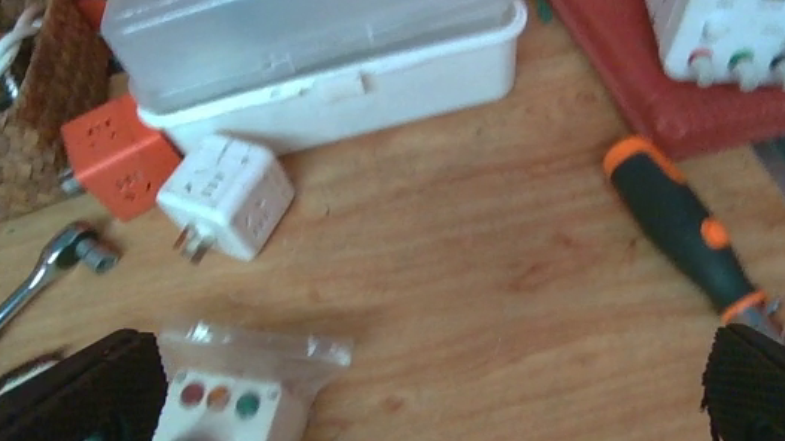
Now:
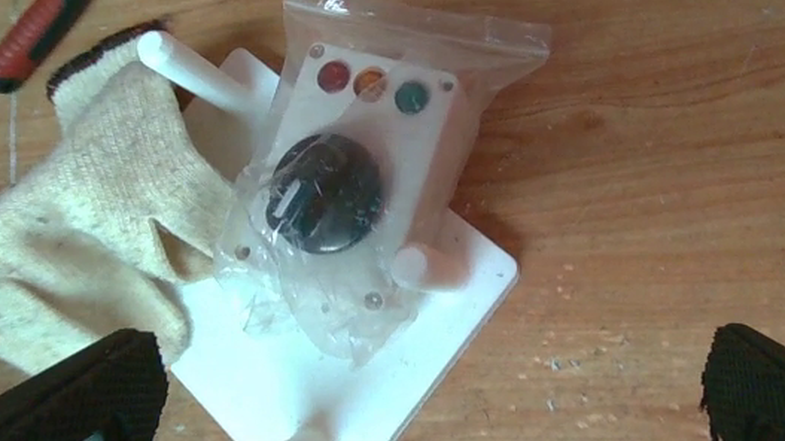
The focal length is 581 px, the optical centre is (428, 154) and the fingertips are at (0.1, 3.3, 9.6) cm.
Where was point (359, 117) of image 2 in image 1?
[208, 425]
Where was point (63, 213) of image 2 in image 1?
out of view
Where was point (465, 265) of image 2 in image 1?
out of view
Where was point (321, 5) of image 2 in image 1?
[189, 336]
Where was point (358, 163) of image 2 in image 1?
out of view
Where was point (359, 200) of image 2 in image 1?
out of view
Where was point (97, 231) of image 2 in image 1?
out of view
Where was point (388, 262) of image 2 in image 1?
out of view
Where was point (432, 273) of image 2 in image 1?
out of view
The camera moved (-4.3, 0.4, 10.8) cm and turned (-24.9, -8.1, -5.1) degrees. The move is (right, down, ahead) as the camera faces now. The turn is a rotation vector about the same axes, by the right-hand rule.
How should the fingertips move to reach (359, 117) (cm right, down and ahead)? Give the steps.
Same point in image 1: (208, 425)
Lens distortion: too large to triangulate
Depth ≈ 19.4 cm
Right of the camera = (x - centre x) · depth / focal length = (359 - 428) · 19.4 / 581 = -2.3 cm
Down from the camera = (y - centre y) · depth / focal length = (117 - 154) · 19.4 / 581 = -1.2 cm
From the fingertips = (right, down, depth) - fingertips = (-2.3, -1.2, 19.4) - (0.1, 3.3, 9.6) = (-2.4, -4.5, 9.8) cm
Between the fingers? no
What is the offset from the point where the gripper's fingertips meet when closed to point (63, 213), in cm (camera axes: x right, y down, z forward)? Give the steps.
Same point in image 1: out of view, so can't triangulate
Depth ≈ 19.5 cm
Right of the camera ≈ -12.4 cm
Down from the camera ≈ 2.0 cm
From the fingertips = (right, down, depth) - fingertips = (-12.4, 2.0, 19.5) - (0.1, 3.3, 9.6) = (-12.5, -1.3, 9.9) cm
Between the fingers? no
